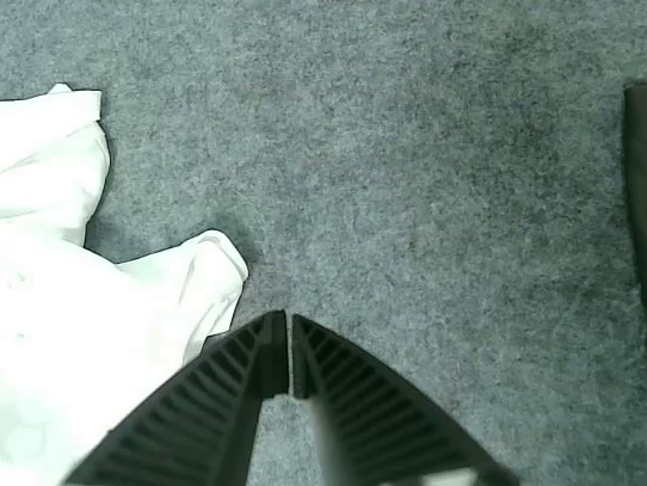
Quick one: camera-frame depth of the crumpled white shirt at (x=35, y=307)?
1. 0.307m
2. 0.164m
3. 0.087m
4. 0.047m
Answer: 1
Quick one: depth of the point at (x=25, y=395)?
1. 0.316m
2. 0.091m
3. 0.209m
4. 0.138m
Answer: 1
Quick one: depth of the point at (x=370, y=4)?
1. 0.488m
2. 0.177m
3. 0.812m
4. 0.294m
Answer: 4
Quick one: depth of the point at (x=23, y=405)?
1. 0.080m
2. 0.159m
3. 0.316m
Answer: 3
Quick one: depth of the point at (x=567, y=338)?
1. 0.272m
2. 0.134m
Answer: 1
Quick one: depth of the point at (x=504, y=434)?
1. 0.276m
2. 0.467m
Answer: 1
